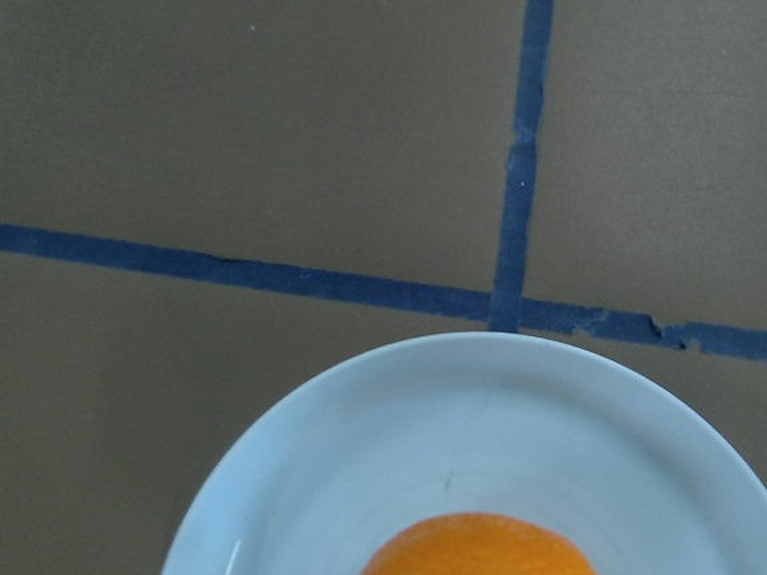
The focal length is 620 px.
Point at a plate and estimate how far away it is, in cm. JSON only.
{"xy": [535, 430], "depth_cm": 19.1}
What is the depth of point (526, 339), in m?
0.18
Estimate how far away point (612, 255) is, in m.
0.20
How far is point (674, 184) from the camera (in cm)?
20.8
